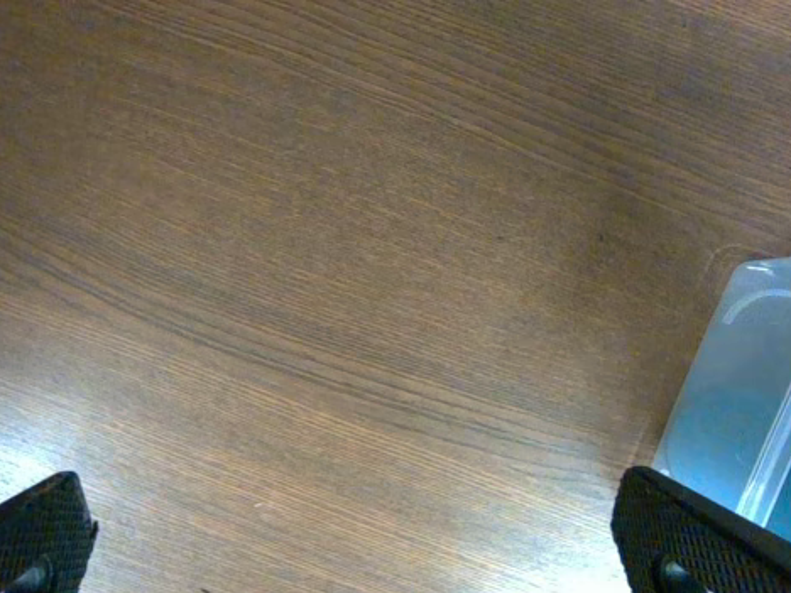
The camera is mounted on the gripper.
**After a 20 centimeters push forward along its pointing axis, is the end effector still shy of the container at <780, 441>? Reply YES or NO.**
NO

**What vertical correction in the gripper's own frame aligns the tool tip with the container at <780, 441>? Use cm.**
Down 6.1 centimeters

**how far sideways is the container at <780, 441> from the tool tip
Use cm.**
Right 15.7 centimeters

